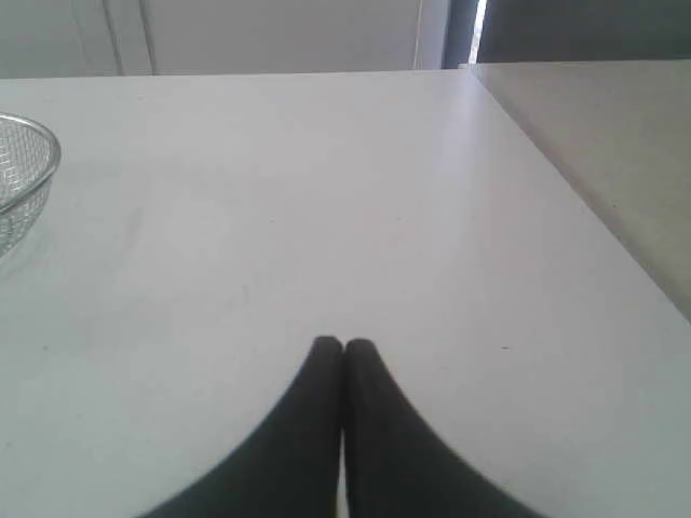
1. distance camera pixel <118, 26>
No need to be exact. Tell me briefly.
Approximately 922 mm.
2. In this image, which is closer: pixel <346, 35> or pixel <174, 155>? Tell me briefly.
It's pixel <174, 155>.
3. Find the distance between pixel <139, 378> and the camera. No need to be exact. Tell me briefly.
The camera is 310 mm from pixel <139, 378>.
